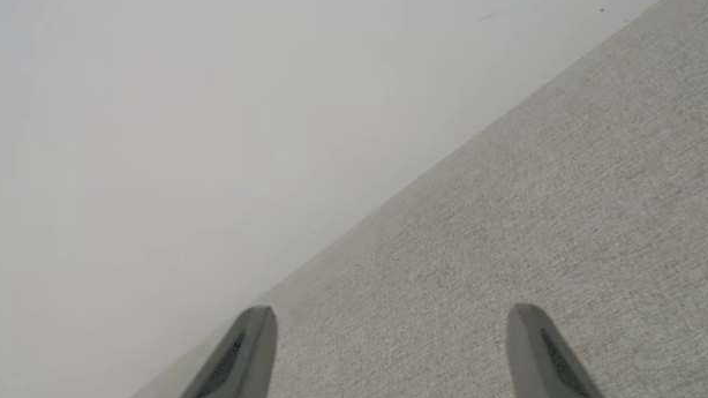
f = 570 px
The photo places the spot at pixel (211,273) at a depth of 71.8 centimetres.
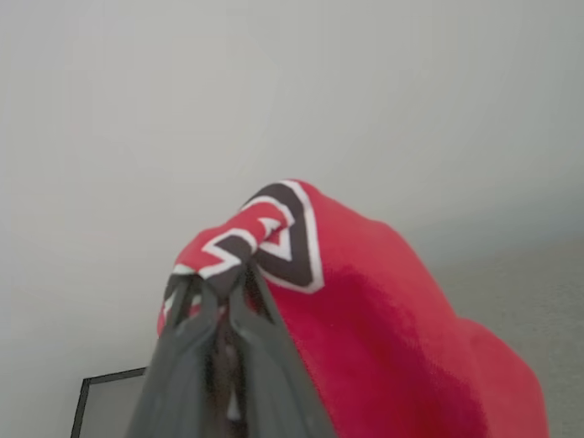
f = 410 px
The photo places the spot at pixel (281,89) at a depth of 44.1 centimetres.
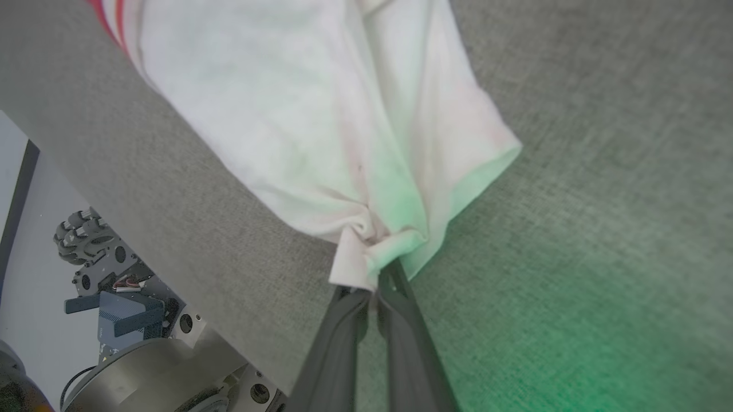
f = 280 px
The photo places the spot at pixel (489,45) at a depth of 7.9 centimetres.
